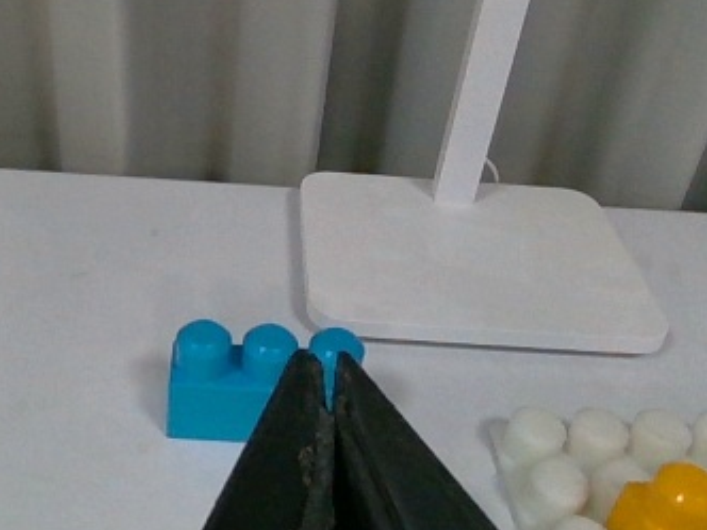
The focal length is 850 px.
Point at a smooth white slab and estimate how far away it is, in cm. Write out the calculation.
Pixel: (522, 267)
Opposite edges: (305, 252), (640, 276)
Size in the image = √((640 - 305)² + (276 - 252)²) = 336 px
Physical size ≈ 22.0 cm
Distance from the camera = focal length × physical size / size in the image = 850 × 22.0 / 336 = 55.7 cm
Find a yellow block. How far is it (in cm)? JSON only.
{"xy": [684, 528], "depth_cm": 33.5}
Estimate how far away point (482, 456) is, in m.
0.432
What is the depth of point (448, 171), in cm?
58.8
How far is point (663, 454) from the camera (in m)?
0.412
